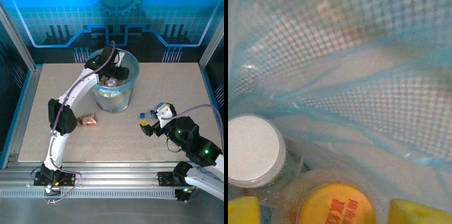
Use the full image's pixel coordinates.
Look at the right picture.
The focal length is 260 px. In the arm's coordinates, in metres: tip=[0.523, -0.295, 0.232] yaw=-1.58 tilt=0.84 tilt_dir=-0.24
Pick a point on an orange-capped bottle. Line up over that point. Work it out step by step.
Orange-capped bottle: at (336, 222)
Where the gripper would land: (322, 211)
Offset right in the image ≈ 0.006 m
Offset up in the image ≈ -0.004 m
Image right, in the arm's axes = (cos(yaw), sin(yaw)) = (cos(-1.58), sin(-1.58)) = (-0.009, -1.000)
Image up, in the arm's axes = (-sin(yaw), cos(yaw)) = (1.000, -0.009)
Move = offset right × image right + offset up × image up = 0.006 × (-0.009, -1.000) + (-0.004) × (1.000, -0.009) = (-0.004, -0.006) m
Target = tip + move = (0.523, -0.295) + (-0.004, -0.006) = (0.519, -0.301) m
Distance to move = √((-0.004)² + (-0.006)²) = 0.007 m
Lined up before moving (within 0.02 m)? 0.007 < 0.02, so yes
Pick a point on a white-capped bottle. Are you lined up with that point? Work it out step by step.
White-capped bottle: at (247, 149)
Where the gripper would land: (322, 211)
Offset right in the image ≈ -0.030 m
Offset up in the image ≈ 0.030 m
Image right, in the arm's axes = (cos(yaw), sin(yaw)) = (cos(-1.58), sin(-1.58)) = (-0.009, -1.000)
Image up, in the arm's axes = (-sin(yaw), cos(yaw)) = (1.000, -0.009)
Move = offset right × image right + offset up × image up = -0.030 × (-0.009, -1.000) + 0.030 × (1.000, -0.009) = (0.030, 0.030) m
Target = tip + move = (0.523, -0.295) + (0.030, 0.030) = (0.553, -0.265) m
Distance to move = √(0.030² + 0.030²) = 0.042 m
Lined up (within 0.02 m)? 0.042 ≥ 0.02, so no
